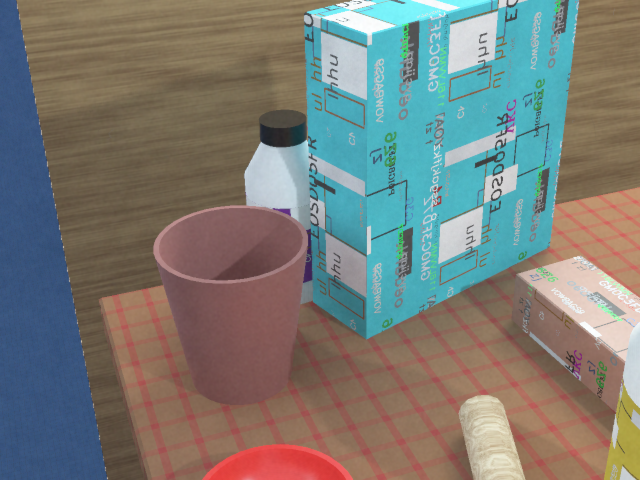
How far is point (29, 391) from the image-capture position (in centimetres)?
168.1

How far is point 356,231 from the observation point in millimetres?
546

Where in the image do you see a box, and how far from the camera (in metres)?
[430, 147], 0.544 metres

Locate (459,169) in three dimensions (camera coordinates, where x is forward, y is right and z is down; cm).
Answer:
(56.9, 8.7, -4.4)

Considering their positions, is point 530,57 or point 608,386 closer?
point 608,386

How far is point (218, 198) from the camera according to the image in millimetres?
989

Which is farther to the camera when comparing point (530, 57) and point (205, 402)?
point (530, 57)

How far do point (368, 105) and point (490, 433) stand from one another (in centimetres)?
18.5

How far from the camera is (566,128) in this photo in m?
1.11

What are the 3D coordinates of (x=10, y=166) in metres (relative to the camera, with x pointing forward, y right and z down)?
(2.523, -0.853, -0.203)

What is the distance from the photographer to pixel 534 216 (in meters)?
0.64

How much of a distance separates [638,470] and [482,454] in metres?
0.10

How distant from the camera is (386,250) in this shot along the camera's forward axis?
1.823 feet

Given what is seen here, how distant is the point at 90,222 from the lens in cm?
95.1

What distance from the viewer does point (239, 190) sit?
0.99m

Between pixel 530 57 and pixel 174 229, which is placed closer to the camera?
pixel 174 229

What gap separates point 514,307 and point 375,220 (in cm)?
11.6

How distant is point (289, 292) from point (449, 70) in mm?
159
